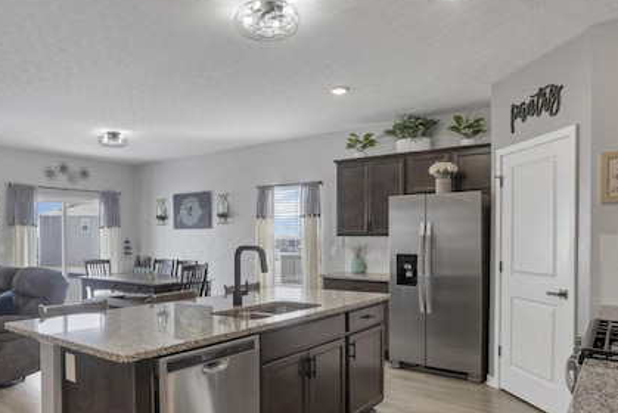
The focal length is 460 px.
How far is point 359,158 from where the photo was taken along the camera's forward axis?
5.44 meters

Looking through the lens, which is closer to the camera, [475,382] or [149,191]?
[475,382]

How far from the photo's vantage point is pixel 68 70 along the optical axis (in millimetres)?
3689

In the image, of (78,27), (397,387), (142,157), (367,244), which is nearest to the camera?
(78,27)

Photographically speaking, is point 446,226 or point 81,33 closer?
point 81,33

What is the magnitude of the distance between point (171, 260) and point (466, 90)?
5256mm

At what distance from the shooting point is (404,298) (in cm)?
461

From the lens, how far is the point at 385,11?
2.96m

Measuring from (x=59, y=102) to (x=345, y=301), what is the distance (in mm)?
3499

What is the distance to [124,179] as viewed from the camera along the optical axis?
8283mm

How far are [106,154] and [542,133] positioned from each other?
6262 millimetres

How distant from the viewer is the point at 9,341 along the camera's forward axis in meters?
3.81

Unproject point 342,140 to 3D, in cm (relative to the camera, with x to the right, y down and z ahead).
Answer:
(42, -84, 614)

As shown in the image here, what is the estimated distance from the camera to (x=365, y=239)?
579 centimetres

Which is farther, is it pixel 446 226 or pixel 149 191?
pixel 149 191

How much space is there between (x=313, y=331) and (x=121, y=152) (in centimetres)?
583

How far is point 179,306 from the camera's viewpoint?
111 inches

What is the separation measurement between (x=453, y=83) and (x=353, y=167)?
5.04 ft

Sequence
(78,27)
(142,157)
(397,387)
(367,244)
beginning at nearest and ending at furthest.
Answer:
(78,27) → (397,387) → (367,244) → (142,157)

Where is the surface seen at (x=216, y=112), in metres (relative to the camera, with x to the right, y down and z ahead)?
(-1.04, -1.02, 5.12)

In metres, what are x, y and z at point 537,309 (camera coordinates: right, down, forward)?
(1.78, 0.81, 3.69)

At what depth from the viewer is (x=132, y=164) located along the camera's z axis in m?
8.38

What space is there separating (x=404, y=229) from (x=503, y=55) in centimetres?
175
